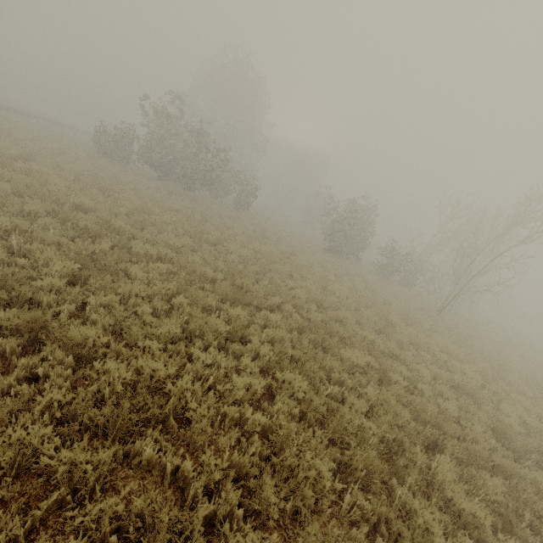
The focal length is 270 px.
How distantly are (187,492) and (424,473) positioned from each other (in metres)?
4.43

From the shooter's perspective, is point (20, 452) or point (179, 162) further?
point (179, 162)

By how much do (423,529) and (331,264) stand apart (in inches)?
761

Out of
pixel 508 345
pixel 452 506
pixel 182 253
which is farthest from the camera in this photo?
pixel 508 345

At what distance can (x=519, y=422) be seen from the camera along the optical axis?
8531mm

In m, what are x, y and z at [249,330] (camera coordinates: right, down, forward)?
(-0.57, 1.50, 6.90)

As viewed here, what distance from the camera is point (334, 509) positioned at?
3.90m

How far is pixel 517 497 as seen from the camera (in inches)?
206

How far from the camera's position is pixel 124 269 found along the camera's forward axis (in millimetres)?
7508

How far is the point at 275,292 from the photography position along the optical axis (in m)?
9.84

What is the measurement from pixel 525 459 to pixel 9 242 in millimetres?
13543

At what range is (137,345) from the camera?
5.26m

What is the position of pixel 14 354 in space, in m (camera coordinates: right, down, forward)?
(-3.87, 1.25, 4.10)

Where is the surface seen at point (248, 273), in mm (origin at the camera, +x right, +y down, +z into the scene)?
(-966, 88, 11242)

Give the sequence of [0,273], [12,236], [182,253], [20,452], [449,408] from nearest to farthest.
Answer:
[20,452]
[0,273]
[12,236]
[449,408]
[182,253]

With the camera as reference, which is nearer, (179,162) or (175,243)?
(175,243)

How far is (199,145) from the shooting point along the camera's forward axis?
23.4 metres

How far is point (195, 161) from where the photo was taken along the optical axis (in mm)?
24109

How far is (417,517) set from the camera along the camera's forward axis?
3.76m

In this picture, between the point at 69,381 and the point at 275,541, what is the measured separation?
3.44m

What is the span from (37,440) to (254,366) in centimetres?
378

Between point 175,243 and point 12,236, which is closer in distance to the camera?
point 12,236
